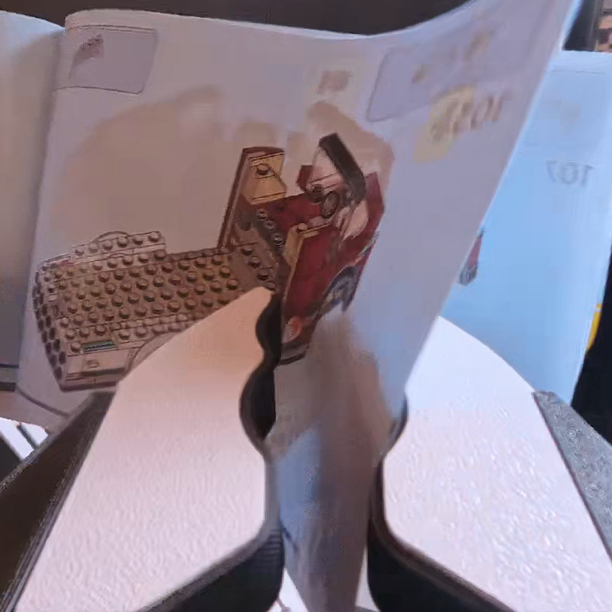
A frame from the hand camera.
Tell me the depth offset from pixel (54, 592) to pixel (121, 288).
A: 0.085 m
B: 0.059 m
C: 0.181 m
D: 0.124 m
D: 0.124 m

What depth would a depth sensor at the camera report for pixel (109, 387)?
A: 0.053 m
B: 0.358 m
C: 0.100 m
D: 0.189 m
D: 0.189 m

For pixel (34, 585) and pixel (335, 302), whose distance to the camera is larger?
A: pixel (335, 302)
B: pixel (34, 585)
A: pixel (335, 302)

